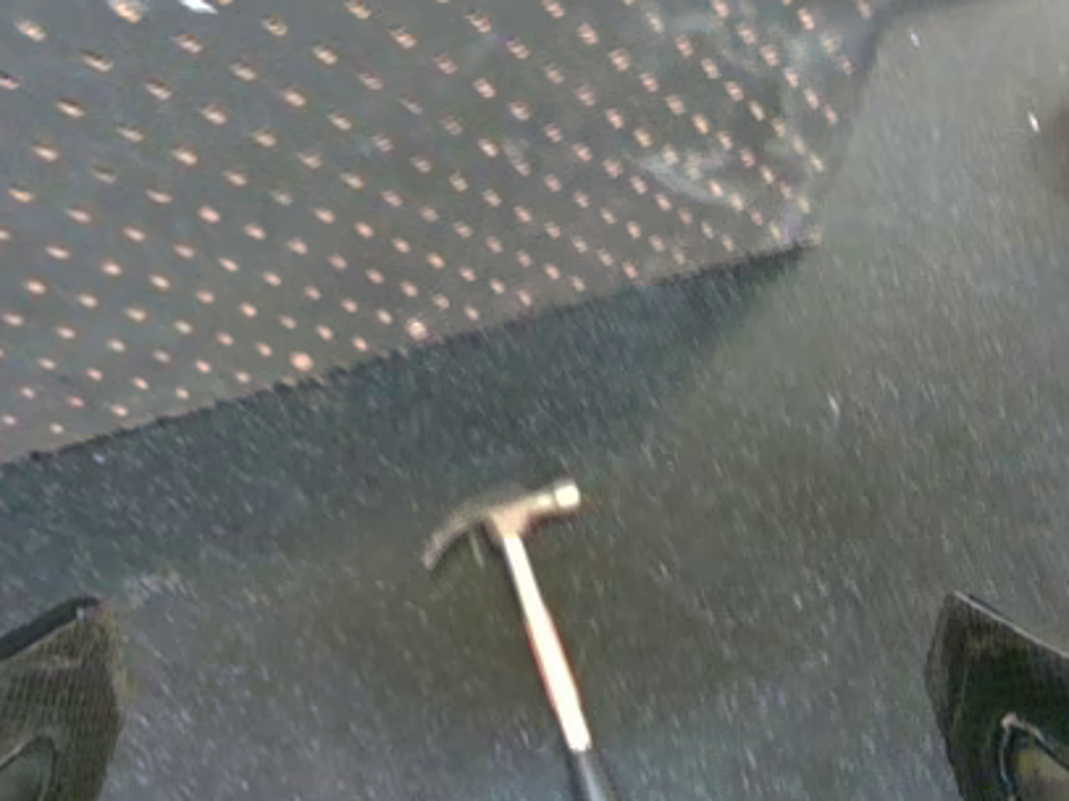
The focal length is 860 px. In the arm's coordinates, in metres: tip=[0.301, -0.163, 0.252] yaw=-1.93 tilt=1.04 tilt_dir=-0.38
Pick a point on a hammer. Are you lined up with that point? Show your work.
Hammer: at (539, 610)
Where the gripper would land if lowered vertically: (507, 779)
Gap right in the picture ≈ 0.010 m
Gap up in the picture ≈ 0.061 m
Picture right, in the arm's axes = (cos(yaw), sin(yaw)) = (cos(-1.93), sin(-1.93)) = (-0.352, -0.936)
Picture up, in the arm's axes = (-sin(yaw), cos(yaw)) = (0.936, -0.352)
Move = gap right × picture right + gap up × picture up = 0.010 × (-0.352, -0.936) + 0.061 × (0.936, -0.352) = (0.054, -0.031) m
Target = tip + move = (0.301, -0.163) + (0.054, -0.031) = (0.355, -0.194) m
Distance to move = √(0.054² + (-0.031)²) = 0.062 m
Lined up (within 0.02 m)? 0.062 ≥ 0.02, so no
